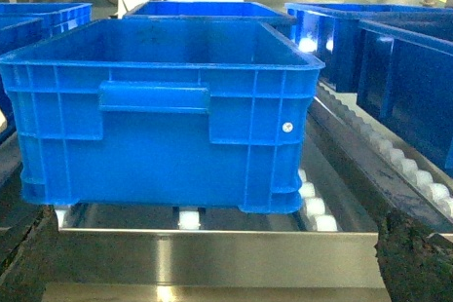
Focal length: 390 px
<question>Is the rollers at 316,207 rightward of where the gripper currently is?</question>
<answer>yes</answer>
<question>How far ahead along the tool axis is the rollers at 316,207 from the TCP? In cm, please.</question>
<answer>25.1</answer>
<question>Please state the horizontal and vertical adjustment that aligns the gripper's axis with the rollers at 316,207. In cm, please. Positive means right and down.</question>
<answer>13.6, 21.4</answer>
